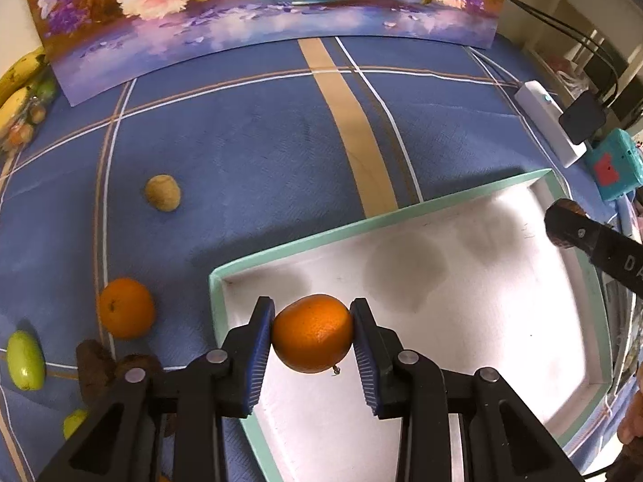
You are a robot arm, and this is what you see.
If they were matching objects, which would take up more pixels in this wrist-camera shot, the tan round fruit at (163, 194) or the orange at (312, 334)?
Answer:
The orange.
When the orange at (312, 334) is spotted after the tan round fruit at (163, 194) during a straight side-to-side glance across the photo, toward which side, left or right, is the glance moving?
Answer:
Right.
To slide the orange at (312, 334) horizontally in the image until it touches the tan round fruit at (163, 194), which way does the orange at (312, 334) move, right or left?
Answer:
Left.
Towing the tan round fruit at (163, 194) and the orange at (312, 334) away from the lens together, is the orange at (312, 334) the trailing one?
Answer:
Yes.
